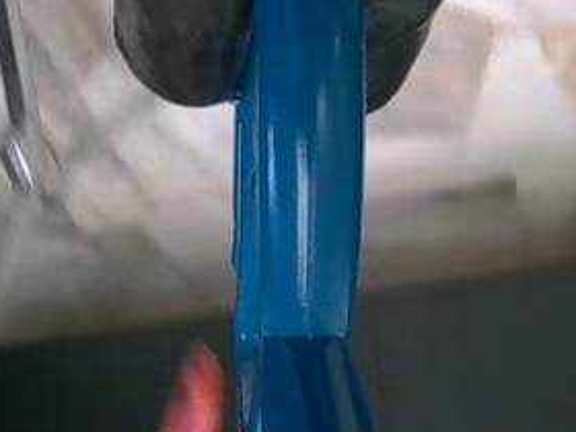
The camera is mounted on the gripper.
The z-distance from the camera to the point at column 258, row 202 is 6.7 cm.
Compared with the point at column 180, row 31, the point at column 570, row 11 is farther from the lens by 93.3 cm.
Of the two, the point at column 278, row 7 and the point at column 169, row 91, the farther is the point at column 169, row 91.
